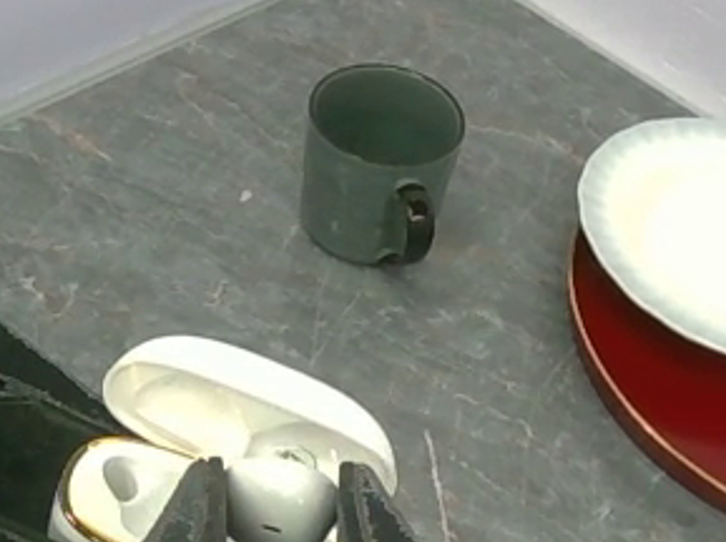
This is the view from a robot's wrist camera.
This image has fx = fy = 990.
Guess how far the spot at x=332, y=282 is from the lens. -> 23.4 inches
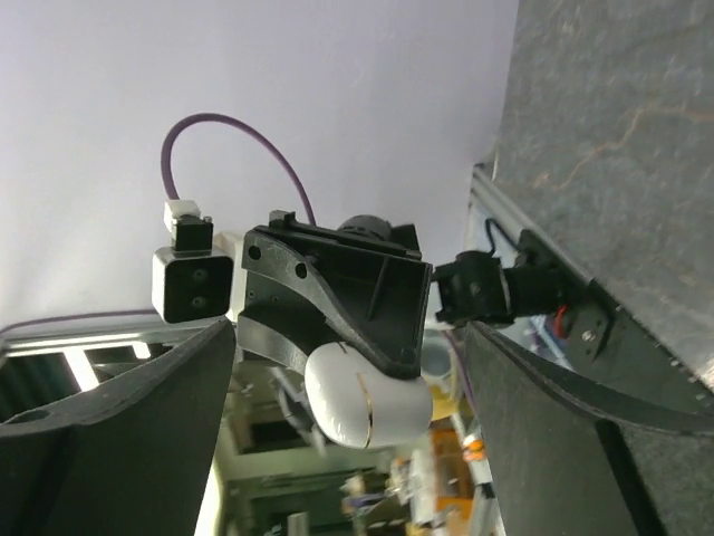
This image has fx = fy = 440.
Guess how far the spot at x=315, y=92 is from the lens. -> 26.4 inches
